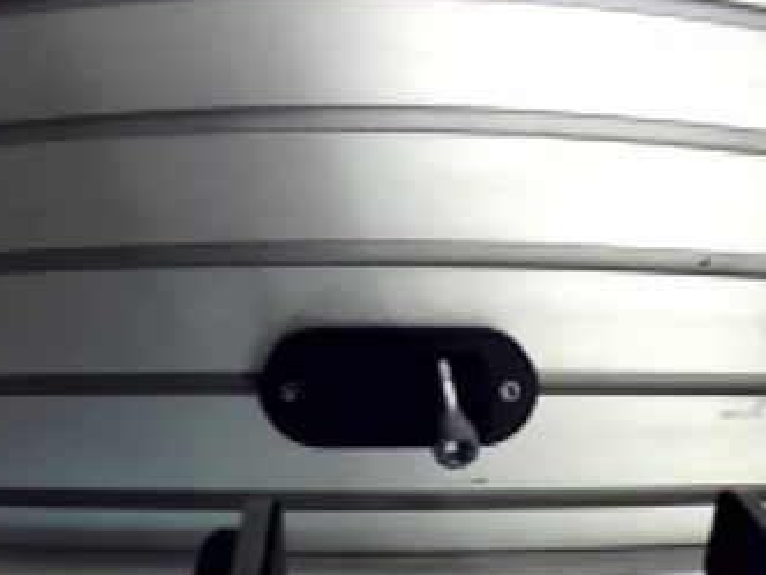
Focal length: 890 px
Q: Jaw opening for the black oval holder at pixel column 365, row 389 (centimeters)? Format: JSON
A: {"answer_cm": 4.4}
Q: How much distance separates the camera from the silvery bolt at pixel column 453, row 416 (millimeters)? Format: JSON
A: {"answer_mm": 297}
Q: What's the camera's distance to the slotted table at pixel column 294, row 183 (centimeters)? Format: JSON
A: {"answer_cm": 31.2}
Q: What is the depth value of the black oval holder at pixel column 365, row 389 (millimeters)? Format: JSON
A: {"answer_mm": 323}
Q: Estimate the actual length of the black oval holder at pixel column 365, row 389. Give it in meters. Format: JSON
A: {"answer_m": 0.104}
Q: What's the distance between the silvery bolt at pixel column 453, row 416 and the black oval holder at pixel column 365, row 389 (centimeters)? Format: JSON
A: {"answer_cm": 4.0}
